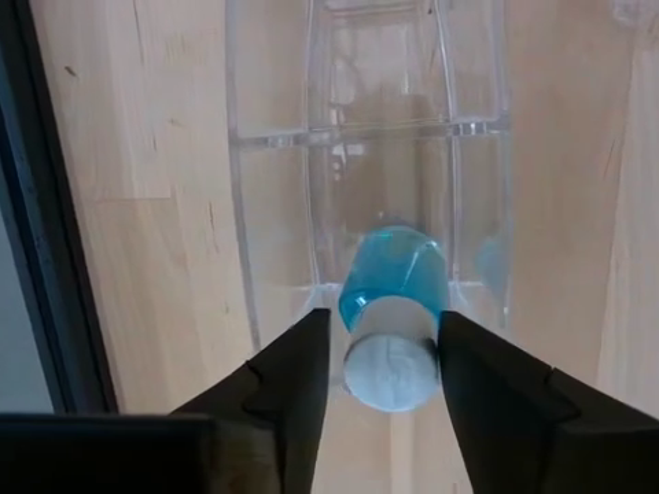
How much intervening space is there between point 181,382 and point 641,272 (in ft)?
0.718

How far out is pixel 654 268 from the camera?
0.179 meters

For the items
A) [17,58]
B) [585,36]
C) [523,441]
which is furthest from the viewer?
[17,58]

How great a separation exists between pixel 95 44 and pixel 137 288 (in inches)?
4.31

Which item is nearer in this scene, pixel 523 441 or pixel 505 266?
pixel 523 441

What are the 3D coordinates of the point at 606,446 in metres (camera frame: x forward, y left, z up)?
(0.047, -0.030, -0.022)

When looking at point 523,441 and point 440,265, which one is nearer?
point 523,441

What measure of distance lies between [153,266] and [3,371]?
0.106m

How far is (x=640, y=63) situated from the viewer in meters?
0.161

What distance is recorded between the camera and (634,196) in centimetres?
17.3

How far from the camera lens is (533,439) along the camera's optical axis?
0.062 m

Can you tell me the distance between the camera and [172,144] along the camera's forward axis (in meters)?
0.196

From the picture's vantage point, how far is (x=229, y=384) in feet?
0.220

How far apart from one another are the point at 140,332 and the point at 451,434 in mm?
161

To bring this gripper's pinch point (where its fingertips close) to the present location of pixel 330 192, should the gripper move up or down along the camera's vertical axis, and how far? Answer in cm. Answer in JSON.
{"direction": "up", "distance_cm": 4.3}

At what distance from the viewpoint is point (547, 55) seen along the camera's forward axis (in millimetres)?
165

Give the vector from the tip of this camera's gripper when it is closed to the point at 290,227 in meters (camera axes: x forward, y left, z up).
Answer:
(0.089, 0.030, 0.029)

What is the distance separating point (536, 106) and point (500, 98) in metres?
0.014

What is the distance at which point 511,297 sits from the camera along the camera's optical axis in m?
0.191

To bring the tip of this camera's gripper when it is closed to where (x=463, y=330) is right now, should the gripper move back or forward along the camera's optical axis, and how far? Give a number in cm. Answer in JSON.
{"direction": "back", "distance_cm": 1.7}

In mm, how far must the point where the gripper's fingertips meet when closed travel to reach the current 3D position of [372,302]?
9

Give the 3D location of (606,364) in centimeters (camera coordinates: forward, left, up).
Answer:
(19.2, -12.3, -5.2)

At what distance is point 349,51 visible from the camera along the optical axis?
17.6 cm

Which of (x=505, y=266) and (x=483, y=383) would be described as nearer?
(x=483, y=383)

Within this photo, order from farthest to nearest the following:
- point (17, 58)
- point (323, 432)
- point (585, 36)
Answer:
1. point (323, 432)
2. point (17, 58)
3. point (585, 36)

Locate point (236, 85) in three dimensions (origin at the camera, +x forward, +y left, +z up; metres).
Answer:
(0.186, 0.038, 0.067)

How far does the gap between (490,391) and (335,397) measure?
0.499ft
